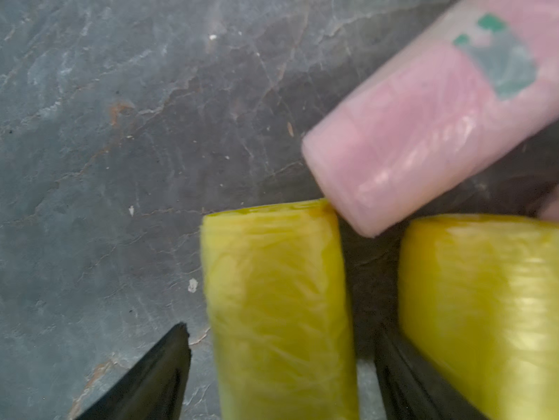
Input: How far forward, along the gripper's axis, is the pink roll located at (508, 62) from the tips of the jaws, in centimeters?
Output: roughly 0.6 cm
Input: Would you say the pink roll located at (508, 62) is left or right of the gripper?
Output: right
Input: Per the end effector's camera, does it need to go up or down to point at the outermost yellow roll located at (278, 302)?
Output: up
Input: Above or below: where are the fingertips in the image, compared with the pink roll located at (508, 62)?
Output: below
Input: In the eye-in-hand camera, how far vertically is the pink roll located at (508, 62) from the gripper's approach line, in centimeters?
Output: up 9.1 cm
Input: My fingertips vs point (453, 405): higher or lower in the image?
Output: higher
